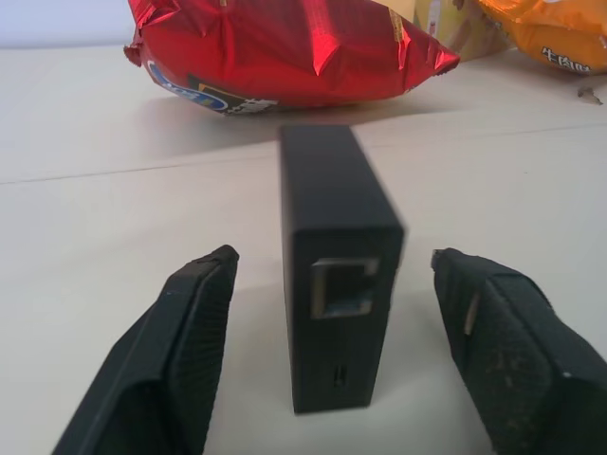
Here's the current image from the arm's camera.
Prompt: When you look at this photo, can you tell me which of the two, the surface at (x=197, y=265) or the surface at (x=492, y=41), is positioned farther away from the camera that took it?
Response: Probably the surface at (x=492, y=41).

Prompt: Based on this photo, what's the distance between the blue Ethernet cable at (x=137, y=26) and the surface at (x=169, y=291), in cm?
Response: This photo doesn't show any blue Ethernet cable.

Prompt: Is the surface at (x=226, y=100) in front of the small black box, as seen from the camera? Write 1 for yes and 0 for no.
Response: 0

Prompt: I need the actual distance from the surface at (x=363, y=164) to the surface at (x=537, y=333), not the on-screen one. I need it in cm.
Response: About 4.8 centimeters, straight-line.

